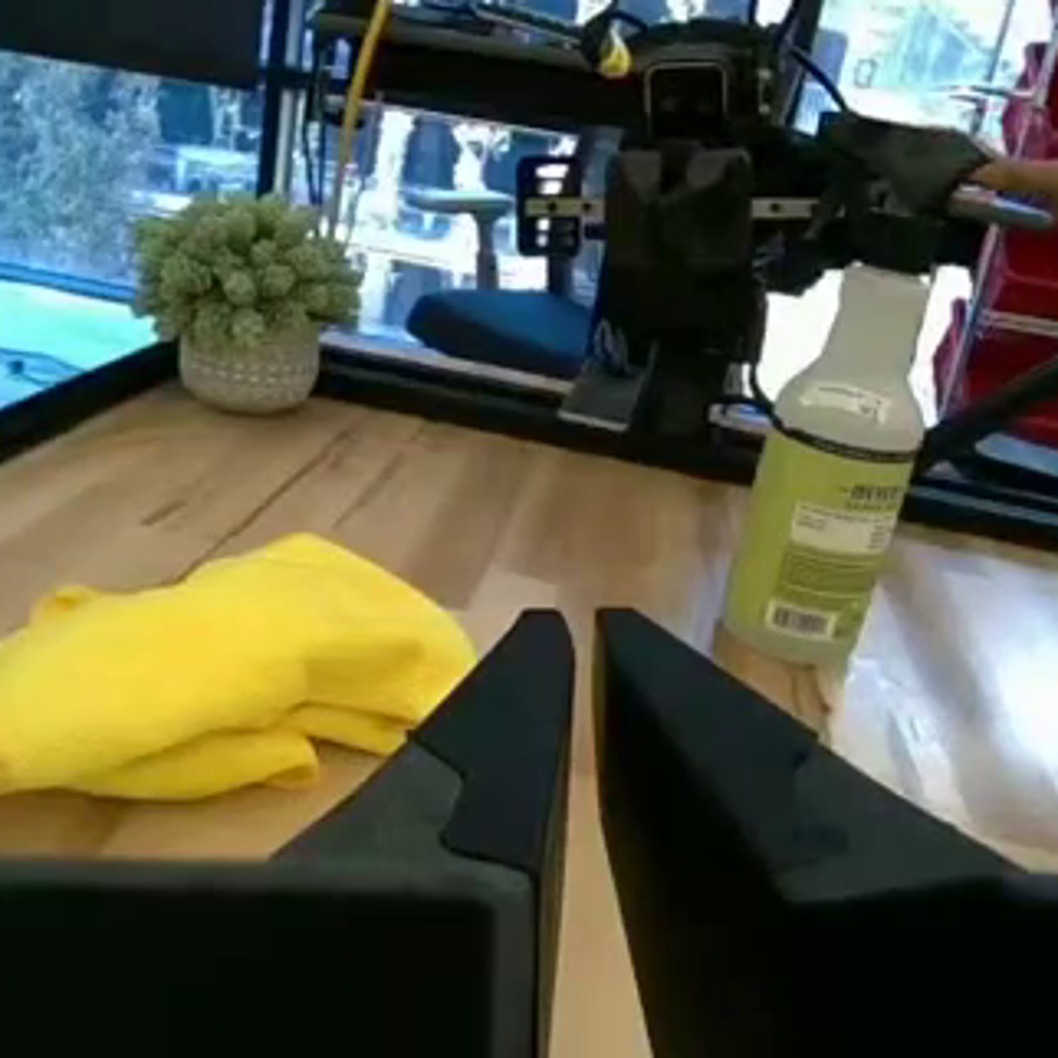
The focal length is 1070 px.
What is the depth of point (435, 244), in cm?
324.6
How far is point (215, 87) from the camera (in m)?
3.397
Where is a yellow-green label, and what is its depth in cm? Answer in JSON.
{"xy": [823, 510], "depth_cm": 47.6}
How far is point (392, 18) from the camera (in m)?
1.147
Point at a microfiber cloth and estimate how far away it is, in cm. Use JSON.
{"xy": [159, 694], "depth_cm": 33.5}
